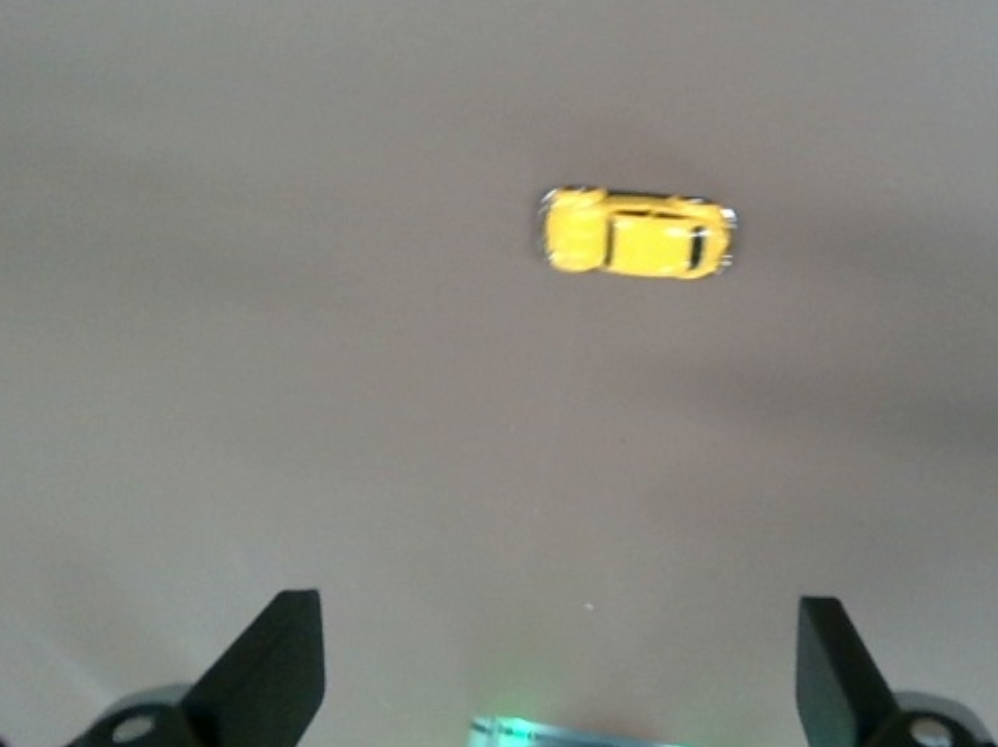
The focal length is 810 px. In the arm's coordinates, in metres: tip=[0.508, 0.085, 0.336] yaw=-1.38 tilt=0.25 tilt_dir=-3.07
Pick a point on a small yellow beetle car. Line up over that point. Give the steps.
Small yellow beetle car: at (630, 233)
Where the gripper would land: (611, 228)
Error right in the picture ≈ 0.011 m
Error up in the picture ≈ -0.002 m
Picture right, in the arm's axes = (cos(yaw), sin(yaw)) = (cos(-1.38), sin(-1.38)) = (0.190, -0.982)
Picture up, in the arm's axes = (-sin(yaw), cos(yaw)) = (0.982, 0.190)
Move = error right * picture right + error up * picture up = 0.011 * (0.190, -0.982) + (-0.002) * (0.982, 0.190) = (0.000, -0.011) m
New position = tip + move = (0.508, 0.085) + (0.000, -0.011) = (0.508, 0.074) m
Distance to move = sqrt(0.000^2 + (-0.011)^2) = 0.011 m
Already lined up (within 0.02 m)? 0.011 < 0.02, so yes
